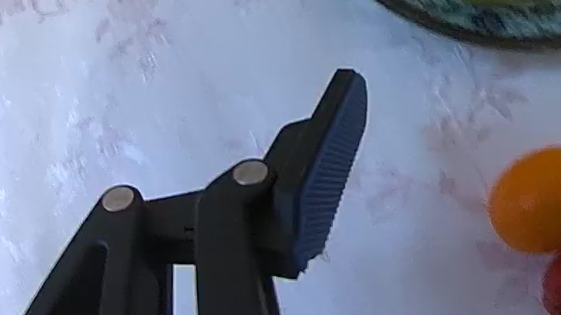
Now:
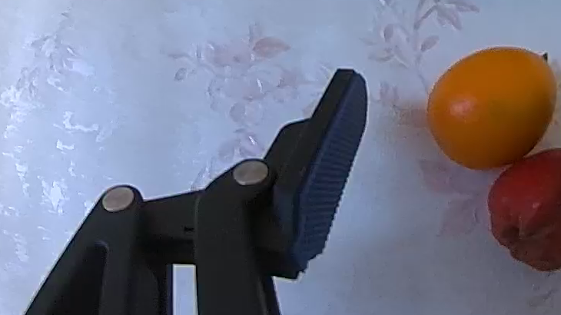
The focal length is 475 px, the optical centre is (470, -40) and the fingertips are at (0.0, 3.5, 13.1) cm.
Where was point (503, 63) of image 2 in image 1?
[559, 163]
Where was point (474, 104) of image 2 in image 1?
[535, 203]
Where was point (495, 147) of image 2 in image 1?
[551, 237]
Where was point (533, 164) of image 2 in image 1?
out of view
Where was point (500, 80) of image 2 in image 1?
[557, 180]
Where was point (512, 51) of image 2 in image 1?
out of view
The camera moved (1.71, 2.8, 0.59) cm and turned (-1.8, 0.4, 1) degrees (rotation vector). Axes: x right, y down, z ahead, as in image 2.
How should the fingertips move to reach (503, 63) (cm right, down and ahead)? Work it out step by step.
In image 1: (559, 163)
Lens distortion: too large to triangulate
Depth ≈ 12.3 cm
Right of the camera = (x - centre x) · depth / focal length = (503 - 470) · 12.3 / 475 = 0.9 cm
Down from the camera = (y - centre y) · depth / focal length = (63 - (-40)) · 12.3 / 475 = 2.7 cm
Offset = (right, down, depth) - fingertips = (0.9, 2.7, 12.3) - (0.0, 3.5, 13.1) = (0.9, -0.8, -0.8) cm
Would the fingertips close on that exact spot? yes
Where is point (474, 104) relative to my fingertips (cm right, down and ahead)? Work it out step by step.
In image 1: (535, 203)
Lens distortion: too large to triangulate
Depth ≈ 11.4 cm
Right of the camera = (x - centre x) · depth / focal length = (474 - 470) · 11.4 / 475 = 0.1 cm
Down from the camera = (y - centre y) · depth / focal length = (104 - (-40)) · 11.4 / 475 = 3.5 cm
Offset = (right, down, depth) - fingertips = (0.1, 3.5, 11.4) - (0.0, 3.5, 13.1) = (0.1, 0.0, -1.7) cm
Would the fingertips close on that exact spot? yes
